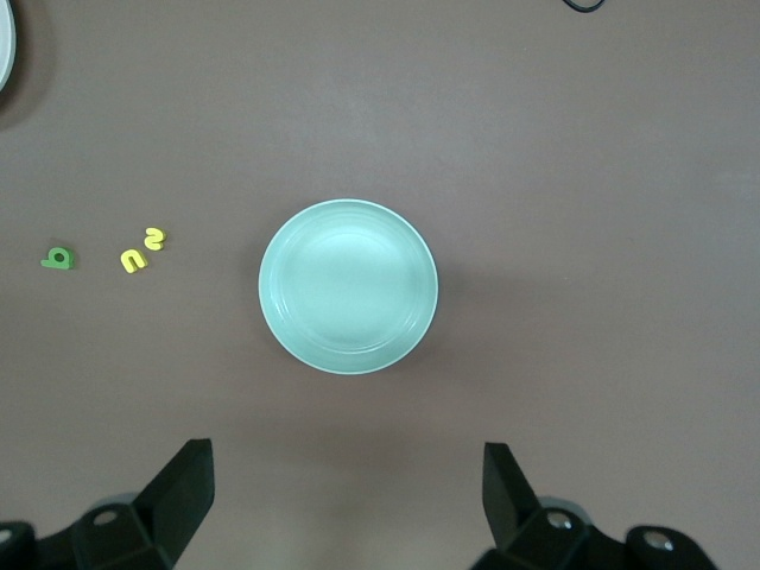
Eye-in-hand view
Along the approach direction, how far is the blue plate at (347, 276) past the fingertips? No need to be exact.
37 cm

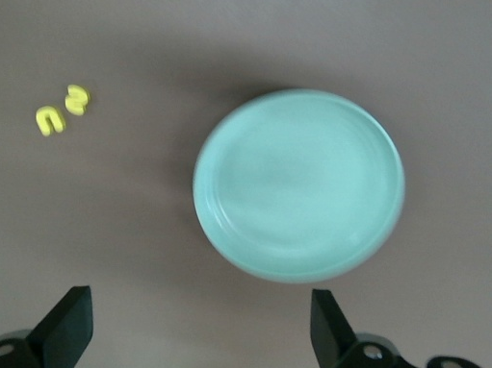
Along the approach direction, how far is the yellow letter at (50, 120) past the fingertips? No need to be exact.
22 cm

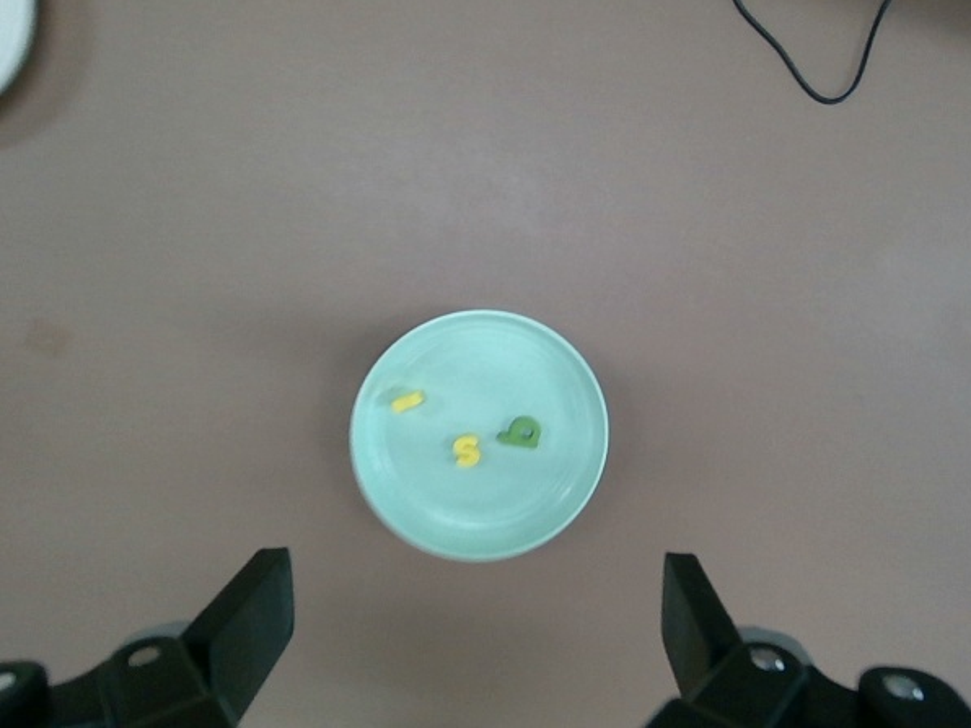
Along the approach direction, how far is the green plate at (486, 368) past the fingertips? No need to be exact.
34 cm

